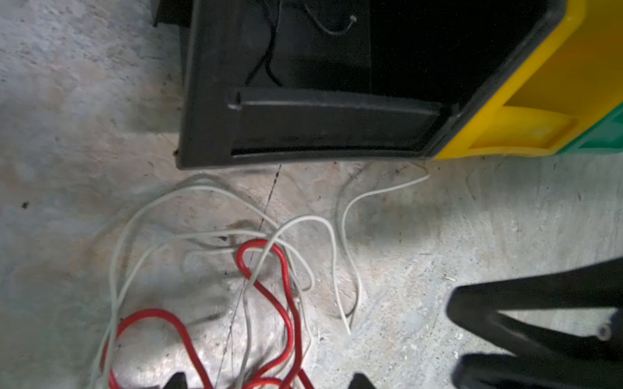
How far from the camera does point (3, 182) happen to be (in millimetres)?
86

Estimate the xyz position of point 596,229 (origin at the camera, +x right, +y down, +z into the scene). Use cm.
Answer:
(28.8, 3.5, 36.1)

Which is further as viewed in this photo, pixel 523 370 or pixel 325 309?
pixel 325 309

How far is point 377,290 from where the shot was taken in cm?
18.3

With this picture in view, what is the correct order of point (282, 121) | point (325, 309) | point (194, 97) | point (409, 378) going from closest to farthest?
point (194, 97)
point (282, 121)
point (325, 309)
point (409, 378)

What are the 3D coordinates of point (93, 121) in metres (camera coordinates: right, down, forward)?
(-0.078, -0.024, 0.101)

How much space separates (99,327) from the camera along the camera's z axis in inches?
3.98

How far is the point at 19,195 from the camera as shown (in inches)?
3.48

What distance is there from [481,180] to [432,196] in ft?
0.181

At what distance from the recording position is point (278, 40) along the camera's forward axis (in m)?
0.141

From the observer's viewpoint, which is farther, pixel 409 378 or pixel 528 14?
pixel 409 378

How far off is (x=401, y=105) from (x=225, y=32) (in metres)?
0.078

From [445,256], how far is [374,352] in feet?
0.258

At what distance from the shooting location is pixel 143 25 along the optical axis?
11.1 cm

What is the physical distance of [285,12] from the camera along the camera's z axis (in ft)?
0.470

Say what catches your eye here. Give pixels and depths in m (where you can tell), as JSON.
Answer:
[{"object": "black bin", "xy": [309, 151], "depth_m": 0.115}, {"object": "yellow bin", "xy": [524, 127], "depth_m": 0.186}, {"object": "white cable", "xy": [386, 190]}]

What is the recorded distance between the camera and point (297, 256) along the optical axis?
15.1cm
